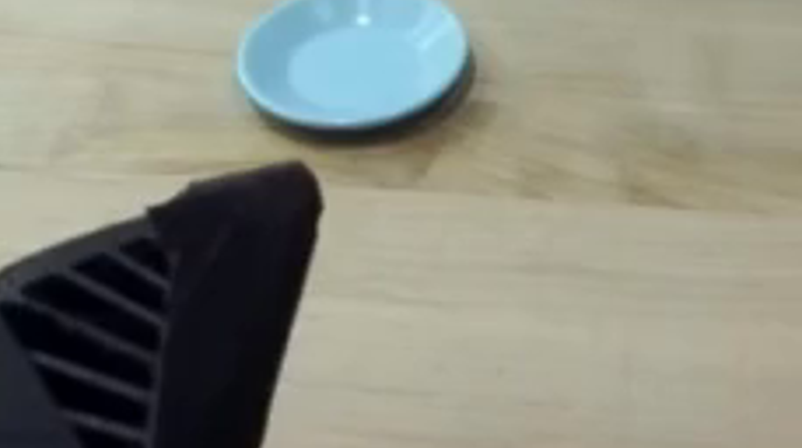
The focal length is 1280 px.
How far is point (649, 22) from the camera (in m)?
0.473
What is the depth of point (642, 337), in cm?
36.0
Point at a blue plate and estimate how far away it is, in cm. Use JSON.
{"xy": [351, 57], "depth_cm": 45.0}
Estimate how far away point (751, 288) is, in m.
0.374
